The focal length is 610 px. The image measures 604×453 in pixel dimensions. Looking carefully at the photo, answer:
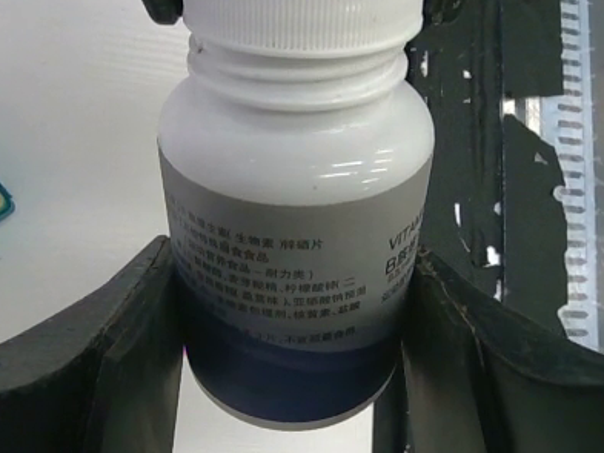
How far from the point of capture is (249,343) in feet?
0.370

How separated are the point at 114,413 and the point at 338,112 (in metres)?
0.055

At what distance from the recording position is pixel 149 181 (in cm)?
32.4

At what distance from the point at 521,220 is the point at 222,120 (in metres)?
0.313

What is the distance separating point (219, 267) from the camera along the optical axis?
10.5 cm

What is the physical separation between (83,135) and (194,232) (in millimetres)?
239

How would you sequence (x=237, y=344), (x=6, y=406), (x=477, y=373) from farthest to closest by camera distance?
(x=237, y=344)
(x=477, y=373)
(x=6, y=406)

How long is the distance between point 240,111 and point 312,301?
0.035m

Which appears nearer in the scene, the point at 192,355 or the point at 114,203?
the point at 192,355

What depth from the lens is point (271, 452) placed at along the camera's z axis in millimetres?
328

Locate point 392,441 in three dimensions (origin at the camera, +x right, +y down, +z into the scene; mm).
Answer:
(50, 119, 344)

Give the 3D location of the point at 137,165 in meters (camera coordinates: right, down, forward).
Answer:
(-0.088, -0.033, 0.323)

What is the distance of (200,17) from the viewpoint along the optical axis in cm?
8.7

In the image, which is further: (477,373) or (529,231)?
(529,231)

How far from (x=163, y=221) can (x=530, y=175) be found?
0.735 ft

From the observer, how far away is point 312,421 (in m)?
0.126

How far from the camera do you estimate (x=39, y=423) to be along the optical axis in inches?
2.53

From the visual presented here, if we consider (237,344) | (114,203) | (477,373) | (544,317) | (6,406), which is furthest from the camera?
(544,317)

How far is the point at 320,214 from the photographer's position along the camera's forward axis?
0.307 feet

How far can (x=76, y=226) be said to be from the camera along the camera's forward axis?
31.4cm

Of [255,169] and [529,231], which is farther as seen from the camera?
[529,231]

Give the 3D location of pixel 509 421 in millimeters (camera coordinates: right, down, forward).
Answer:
(24, 22, 70)
